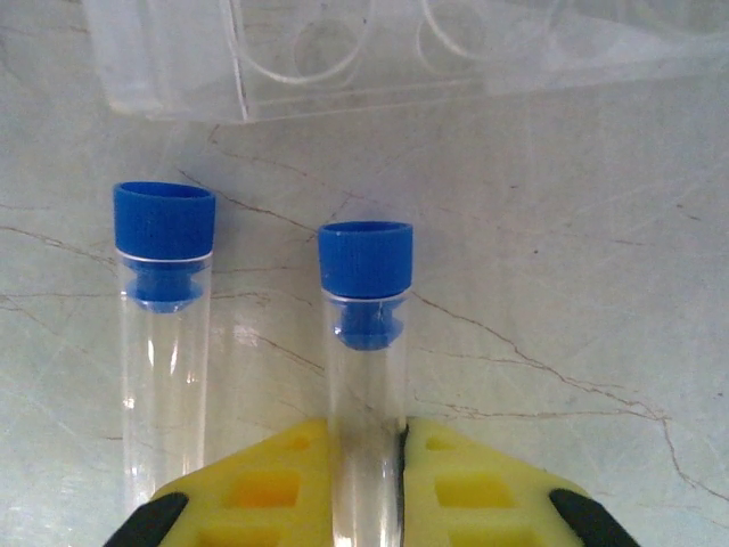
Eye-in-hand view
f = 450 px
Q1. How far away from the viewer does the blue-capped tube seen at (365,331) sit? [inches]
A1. Roughly 3.0 in.

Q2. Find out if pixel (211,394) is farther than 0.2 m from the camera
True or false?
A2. False.

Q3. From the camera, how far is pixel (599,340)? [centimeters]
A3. Roughly 8.5 cm.

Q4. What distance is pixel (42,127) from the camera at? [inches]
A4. Roughly 3.1 in.

